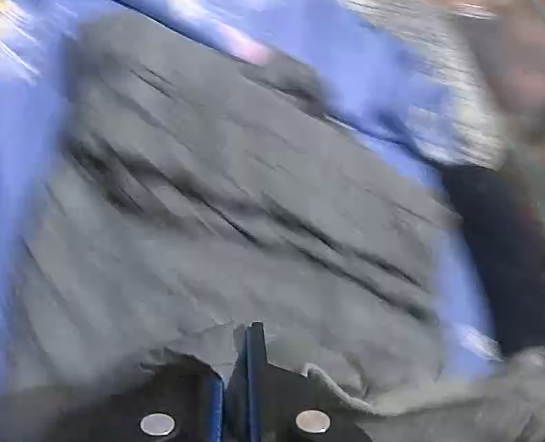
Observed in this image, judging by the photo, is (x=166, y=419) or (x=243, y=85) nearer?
(x=166, y=419)

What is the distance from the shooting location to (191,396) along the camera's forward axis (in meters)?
0.081

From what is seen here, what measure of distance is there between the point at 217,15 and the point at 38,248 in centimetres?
41.1

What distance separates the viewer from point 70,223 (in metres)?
0.252

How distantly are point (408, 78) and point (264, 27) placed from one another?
0.999 ft

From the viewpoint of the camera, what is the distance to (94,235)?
0.843ft

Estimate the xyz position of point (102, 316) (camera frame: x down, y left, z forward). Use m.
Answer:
(0.059, 0.104, 0.239)

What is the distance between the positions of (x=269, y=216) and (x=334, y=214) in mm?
84

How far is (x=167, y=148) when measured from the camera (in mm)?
296

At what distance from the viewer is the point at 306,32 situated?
23.61 inches

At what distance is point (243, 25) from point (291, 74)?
4.51 inches

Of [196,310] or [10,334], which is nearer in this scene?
[10,334]

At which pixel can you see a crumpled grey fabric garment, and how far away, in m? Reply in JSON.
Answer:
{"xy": [233, 193], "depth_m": 0.325}

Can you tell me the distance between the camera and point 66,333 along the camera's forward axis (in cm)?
22.2

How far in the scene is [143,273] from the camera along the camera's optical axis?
0.880 feet

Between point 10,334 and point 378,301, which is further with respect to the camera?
point 378,301

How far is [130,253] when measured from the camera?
10.52 inches

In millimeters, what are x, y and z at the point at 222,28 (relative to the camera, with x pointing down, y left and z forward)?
(-256, 62, 517)
